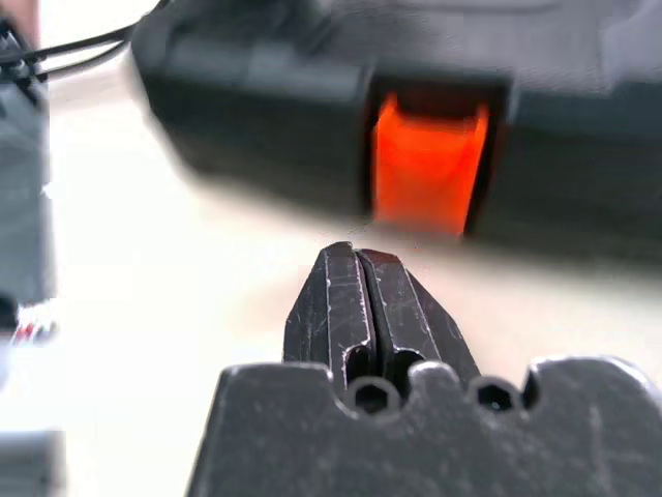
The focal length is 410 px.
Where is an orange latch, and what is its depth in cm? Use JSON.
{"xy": [426, 155], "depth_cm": 10.9}
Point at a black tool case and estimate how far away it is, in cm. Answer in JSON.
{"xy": [267, 90], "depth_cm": 11.8}
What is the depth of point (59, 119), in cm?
22.1
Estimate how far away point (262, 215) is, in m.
0.16
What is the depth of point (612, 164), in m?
0.10
